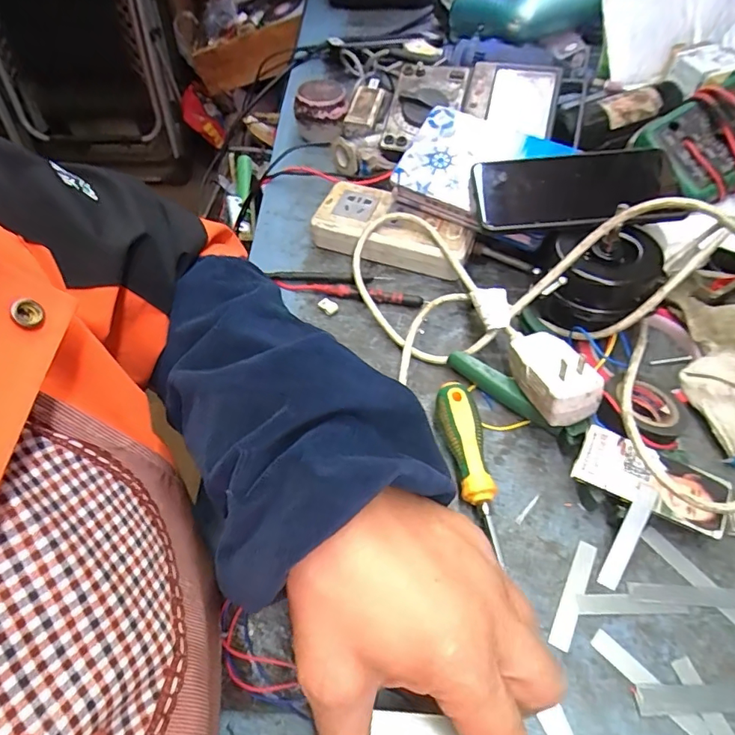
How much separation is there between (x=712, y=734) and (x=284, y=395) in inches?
11.30

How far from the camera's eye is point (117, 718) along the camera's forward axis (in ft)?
0.601

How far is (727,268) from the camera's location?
1.429 ft

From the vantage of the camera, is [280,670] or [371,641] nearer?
[371,641]

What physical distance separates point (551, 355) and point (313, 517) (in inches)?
8.49

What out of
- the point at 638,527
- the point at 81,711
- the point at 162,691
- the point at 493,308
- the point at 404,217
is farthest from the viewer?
the point at 404,217

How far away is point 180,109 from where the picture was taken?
1777 mm

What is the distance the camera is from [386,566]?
20.2 centimetres

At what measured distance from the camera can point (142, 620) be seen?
197mm

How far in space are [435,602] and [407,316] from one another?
0.284 metres

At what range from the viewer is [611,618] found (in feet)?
0.975

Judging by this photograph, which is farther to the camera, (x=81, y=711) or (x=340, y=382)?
(x=340, y=382)

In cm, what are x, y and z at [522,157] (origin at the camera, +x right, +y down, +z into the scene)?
(13.7, -18.5, 43.8)

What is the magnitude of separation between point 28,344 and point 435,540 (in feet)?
0.591

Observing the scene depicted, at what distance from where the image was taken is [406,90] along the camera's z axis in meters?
0.521

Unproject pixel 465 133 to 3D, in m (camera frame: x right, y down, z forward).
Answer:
(0.090, -0.214, 0.455)

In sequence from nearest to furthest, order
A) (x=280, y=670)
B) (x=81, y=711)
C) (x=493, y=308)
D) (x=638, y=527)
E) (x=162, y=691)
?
1. (x=81, y=711)
2. (x=162, y=691)
3. (x=280, y=670)
4. (x=638, y=527)
5. (x=493, y=308)

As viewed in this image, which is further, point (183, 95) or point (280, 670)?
point (183, 95)

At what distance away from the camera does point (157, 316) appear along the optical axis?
0.296 metres

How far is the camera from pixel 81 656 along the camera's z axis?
0.174 metres

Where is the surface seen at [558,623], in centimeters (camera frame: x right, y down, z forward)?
(11.4, 15.3, 29.7)

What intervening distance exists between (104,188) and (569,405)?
31.5 cm

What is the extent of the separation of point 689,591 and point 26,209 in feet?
1.357
